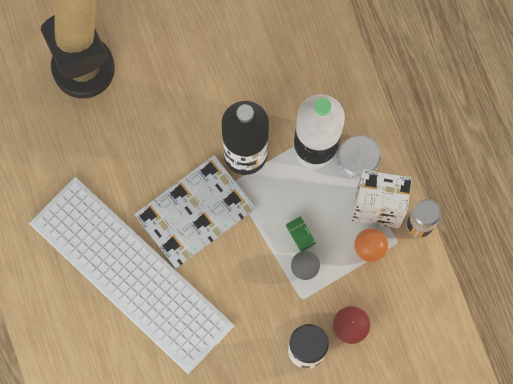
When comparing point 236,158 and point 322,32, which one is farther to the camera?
point 322,32

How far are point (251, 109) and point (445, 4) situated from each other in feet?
4.165

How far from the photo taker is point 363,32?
382.4cm

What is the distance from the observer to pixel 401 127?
12.373 ft

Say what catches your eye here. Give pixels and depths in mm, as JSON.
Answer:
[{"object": "ball", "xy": [305, 265], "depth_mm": 2914}]

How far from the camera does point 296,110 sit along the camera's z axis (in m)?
3.039

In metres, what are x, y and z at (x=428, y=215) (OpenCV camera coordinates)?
(0.325, 0.045, 2.858)

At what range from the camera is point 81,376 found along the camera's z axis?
9.588 ft

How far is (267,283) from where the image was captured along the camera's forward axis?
2964 mm

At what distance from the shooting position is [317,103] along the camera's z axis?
8.922 feet

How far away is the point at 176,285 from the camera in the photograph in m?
2.945

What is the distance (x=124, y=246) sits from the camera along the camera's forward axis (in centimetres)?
296.0

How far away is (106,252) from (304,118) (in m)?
0.496

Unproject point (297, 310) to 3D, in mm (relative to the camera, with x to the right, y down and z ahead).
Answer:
(81, 231, 2953)

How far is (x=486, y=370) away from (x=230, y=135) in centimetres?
68.4

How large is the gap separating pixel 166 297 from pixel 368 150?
49.1 cm
